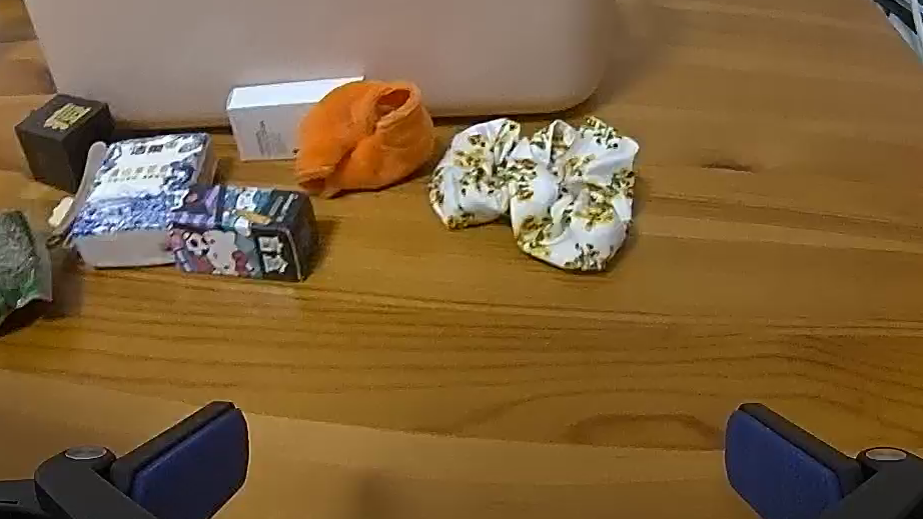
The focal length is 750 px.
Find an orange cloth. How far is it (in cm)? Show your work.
Location: (361, 136)
Endpoints: (295, 147), (434, 125)
Size in pixels = √((434 - 295)² + (147 - 125)²) = 141 px
Real size ≈ 5.4 cm
Distance from the camera = focal length × real size / size in pixels = 750 × 5.4 / 141 = 28.7 cm
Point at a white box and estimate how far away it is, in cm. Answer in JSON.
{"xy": [271, 121], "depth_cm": 29.6}
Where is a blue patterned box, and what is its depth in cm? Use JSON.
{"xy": [141, 196], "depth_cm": 25.9}
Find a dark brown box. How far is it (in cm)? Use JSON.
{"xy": [64, 136], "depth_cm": 27.6}
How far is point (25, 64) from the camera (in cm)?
40.0
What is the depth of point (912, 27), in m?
0.555
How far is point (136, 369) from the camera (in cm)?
22.3
